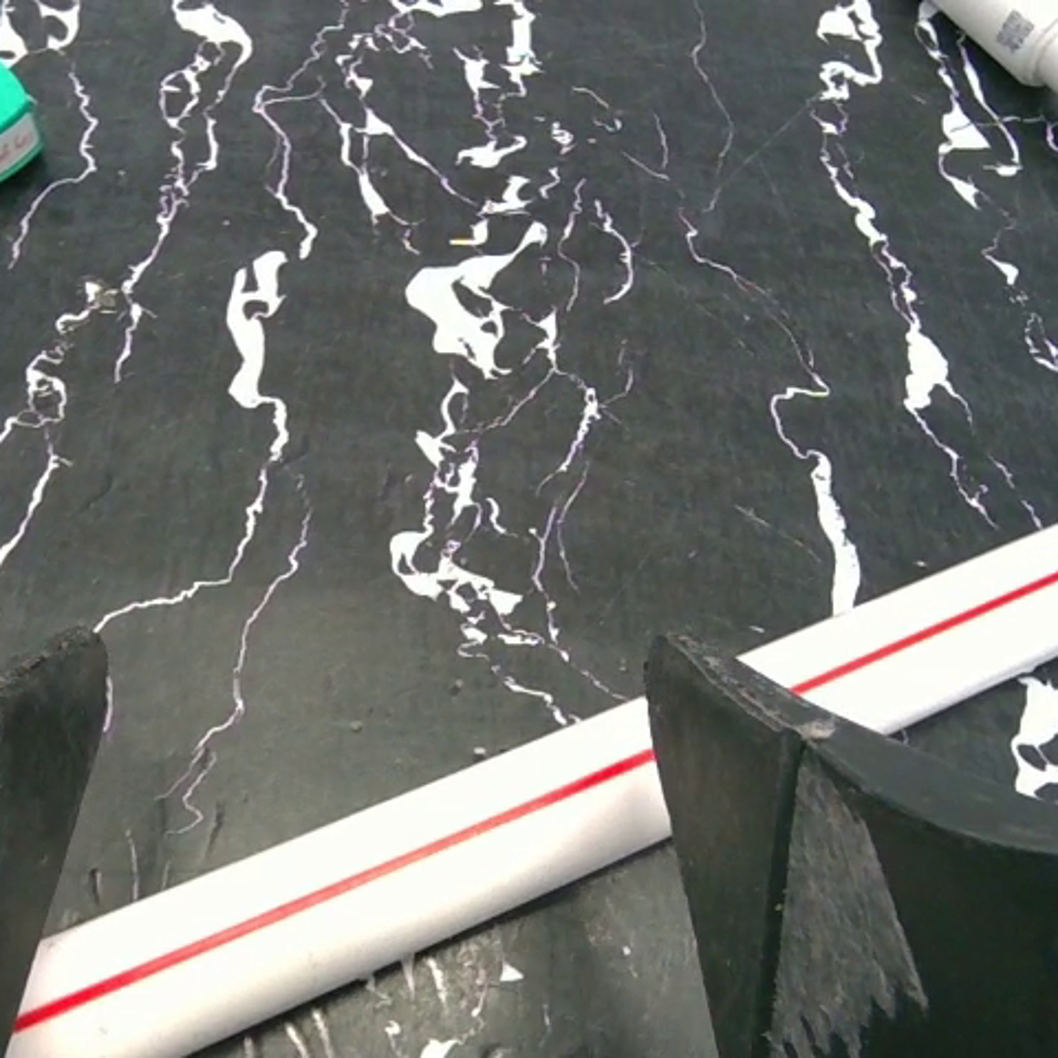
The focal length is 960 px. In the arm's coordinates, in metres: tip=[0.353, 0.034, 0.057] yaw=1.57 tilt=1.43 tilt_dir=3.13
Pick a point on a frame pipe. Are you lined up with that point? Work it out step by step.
Frame pipe: at (929, 649)
Going straight down, the gripper lands at: (366, 754)
Gap right in the picture ≈ 0.112 m
Gap up in the picture ≈ 0.017 m
Picture right, in the arm's axes = (cos(yaw), sin(yaw)) = (cos(1.57), sin(1.57)) = (0.001, 1.000)
Picture up, in the arm's axes = (-sin(yaw), cos(yaw)) = (-1.000, 0.001)
Move = gap right * picture right + gap up * picture up = 0.112 * (0.001, 1.000) + 0.017 * (-1.000, 0.001) = (-0.017, 0.112) m
New position = tip + move = (0.353, 0.034) + (-0.017, 0.112) = (0.336, 0.146) m
Length of the move = sqrt((-0.017)^2 + 0.112^2) = 0.113 m
Lined up (within 0.02 m)? 0.113 >= 0.02, so no
